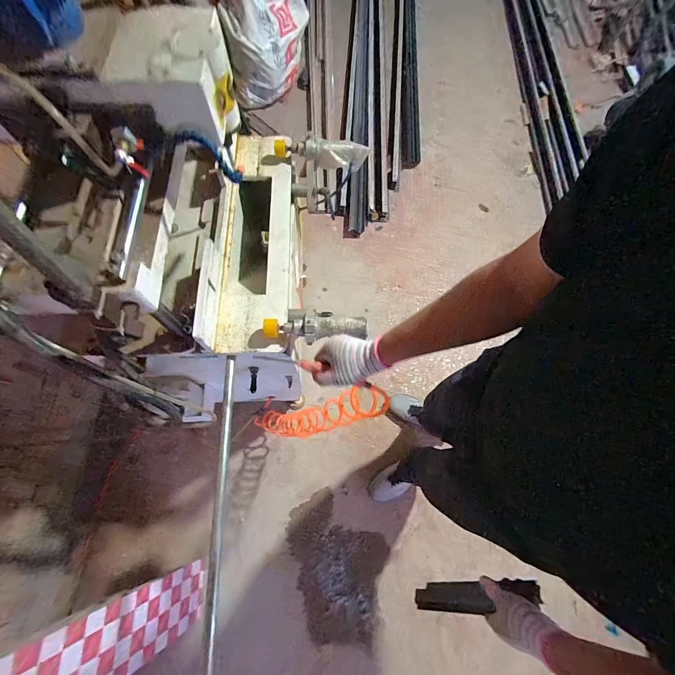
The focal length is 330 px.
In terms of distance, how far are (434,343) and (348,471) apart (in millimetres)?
963

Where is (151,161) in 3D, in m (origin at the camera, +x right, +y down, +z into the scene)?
(-0.307, -0.290, 0.542)

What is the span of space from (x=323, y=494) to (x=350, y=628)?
16.82 inches

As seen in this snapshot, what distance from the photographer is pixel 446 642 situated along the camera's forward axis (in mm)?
1092

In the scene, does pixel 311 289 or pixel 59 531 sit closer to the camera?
pixel 59 531

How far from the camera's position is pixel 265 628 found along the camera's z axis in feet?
3.641

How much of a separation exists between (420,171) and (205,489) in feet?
6.369

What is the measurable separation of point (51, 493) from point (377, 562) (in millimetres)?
1097

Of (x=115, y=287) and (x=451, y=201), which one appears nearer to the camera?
(x=115, y=287)

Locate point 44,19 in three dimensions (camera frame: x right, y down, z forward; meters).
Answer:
(-0.377, -0.408, 0.422)

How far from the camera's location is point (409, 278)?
5.427 feet

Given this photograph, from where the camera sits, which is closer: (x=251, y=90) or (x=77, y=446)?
(x=77, y=446)

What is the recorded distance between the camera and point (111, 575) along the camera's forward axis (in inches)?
43.81

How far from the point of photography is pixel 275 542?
3.942 feet

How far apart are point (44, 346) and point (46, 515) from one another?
0.885 m

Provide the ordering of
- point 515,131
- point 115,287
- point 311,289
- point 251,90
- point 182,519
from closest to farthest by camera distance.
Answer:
point 115,287, point 182,519, point 311,289, point 251,90, point 515,131

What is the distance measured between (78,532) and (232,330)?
3.200 ft

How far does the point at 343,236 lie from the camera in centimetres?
172.4

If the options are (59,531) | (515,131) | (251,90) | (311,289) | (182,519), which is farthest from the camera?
(515,131)

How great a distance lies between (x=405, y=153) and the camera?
1.865 meters

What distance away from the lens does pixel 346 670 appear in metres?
1.097

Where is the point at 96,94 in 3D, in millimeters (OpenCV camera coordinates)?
(-343, -346, 467)

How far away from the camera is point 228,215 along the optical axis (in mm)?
814
